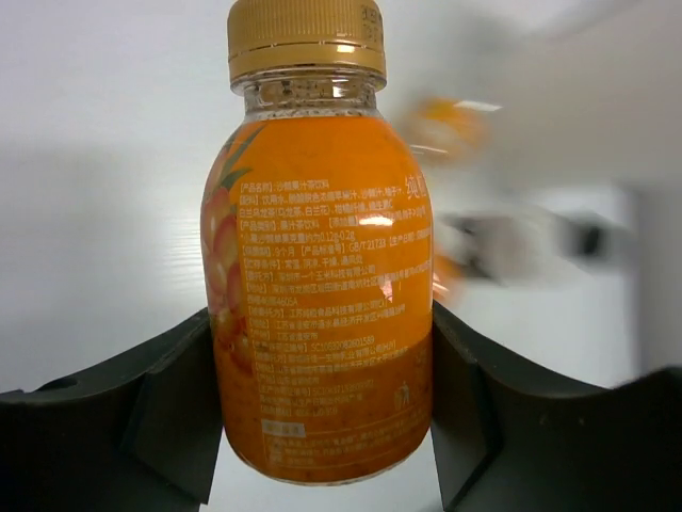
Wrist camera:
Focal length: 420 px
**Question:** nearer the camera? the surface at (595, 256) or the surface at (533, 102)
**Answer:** the surface at (595, 256)

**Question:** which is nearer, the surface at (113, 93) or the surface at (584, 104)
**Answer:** the surface at (113, 93)

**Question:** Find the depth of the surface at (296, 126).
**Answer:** about 8.8 centimetres

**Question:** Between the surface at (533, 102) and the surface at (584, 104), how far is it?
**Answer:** about 4.5 centimetres

